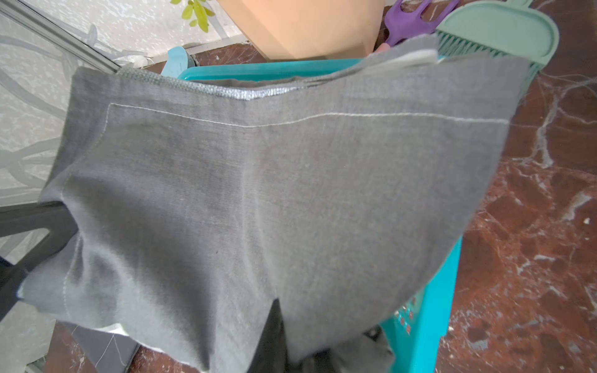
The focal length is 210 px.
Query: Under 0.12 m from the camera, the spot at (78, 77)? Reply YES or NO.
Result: NO
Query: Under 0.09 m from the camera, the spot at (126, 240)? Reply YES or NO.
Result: NO
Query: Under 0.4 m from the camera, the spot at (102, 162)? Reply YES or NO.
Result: YES
